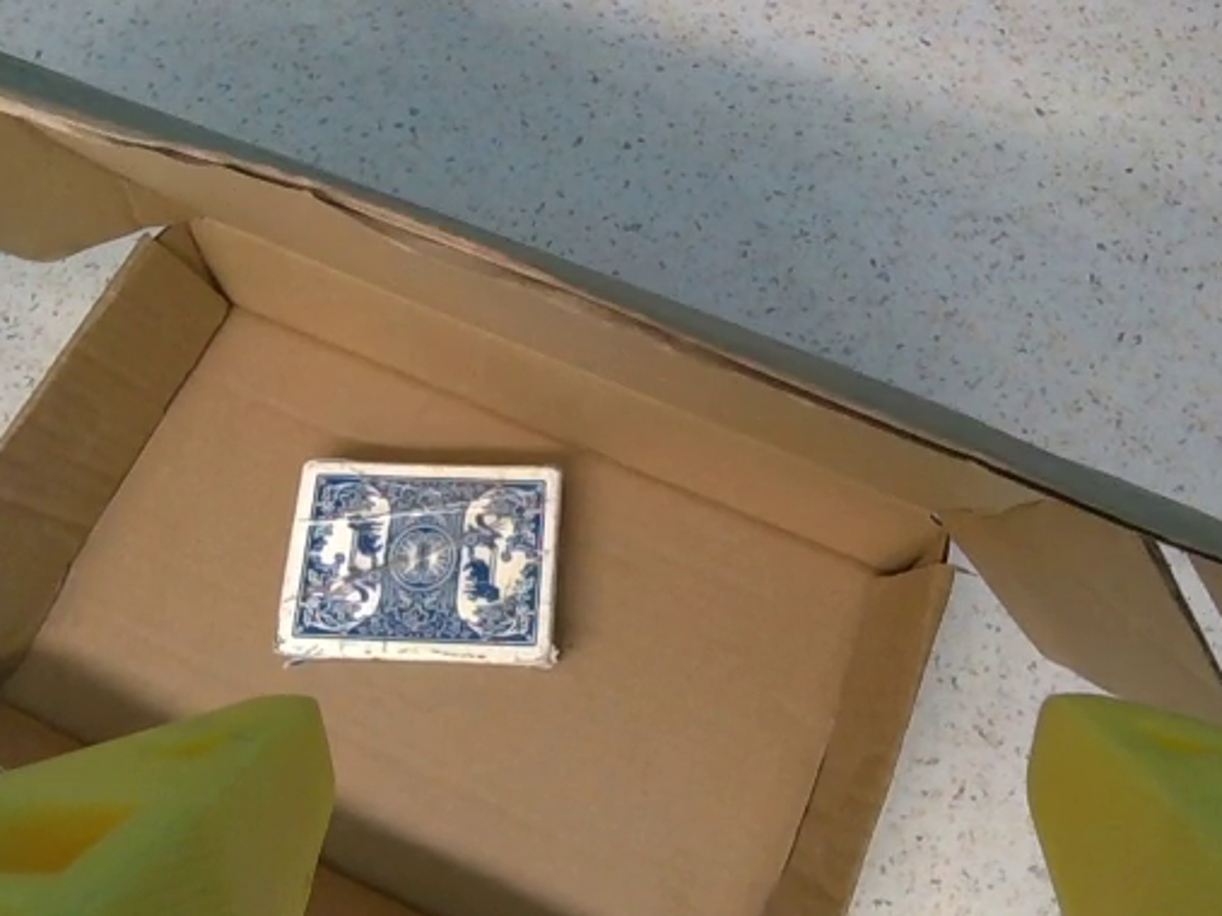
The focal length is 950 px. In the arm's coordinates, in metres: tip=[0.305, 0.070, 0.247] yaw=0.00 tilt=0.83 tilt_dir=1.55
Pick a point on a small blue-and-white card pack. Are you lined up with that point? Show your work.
Small blue-and-white card pack: at (415, 562)
Where the gripper would land if lowered straight down: (663, 754)
Offset right in the image ≈ -0.082 m
Offset up in the image ≈ 0.060 m
Image right, in the arm's axes = (cos(yaw), sin(yaw)) = (cos(0.00), sin(0.00)) = (1.000, 0.000)
Image up, in the arm's axes = (-sin(yaw), cos(yaw)) = (0.000, 1.000)
Move = offset right · image right + offset up · image up = -0.082 · (1.000, 0.000) + 0.060 · (0.000, 1.000) = (-0.082, 0.060) m
New position = tip + move = (0.305, 0.070) + (-0.082, 0.060) = (0.223, 0.130) m
Distance to move = √((-0.082)² + 0.060²) = 0.102 m
Lined up (within 0.02 m)? 0.102 ≥ 0.02, so no
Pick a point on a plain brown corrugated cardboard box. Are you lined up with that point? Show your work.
Plain brown corrugated cardboard box: at (668, 796)
Where the gripper would land if lowered straight down: (663, 754)
Offset right in the image ≈ 0.002 m
Offset up in the image ≈ -0.013 m
Image right, in the arm's axes = (cos(yaw), sin(yaw)) = (cos(0.00), sin(0.00)) = (1.000, 0.000)
Image up, in the arm's axes = (-sin(yaw), cos(yaw)) = (0.000, 1.000)
Move = offset right · image right + offset up · image up = 0.002 · (1.000, 0.000) + (-0.013) · (0.000, 1.000) = (0.002, -0.013) m
New position = tip + move = (0.305, 0.070) + (0.002, -0.013) = (0.307, 0.057) m
Distance to move = √(0.002² + (-0.013)²) = 0.013 m
Lined up (within 0.02 m)? 0.013 < 0.02, so yes
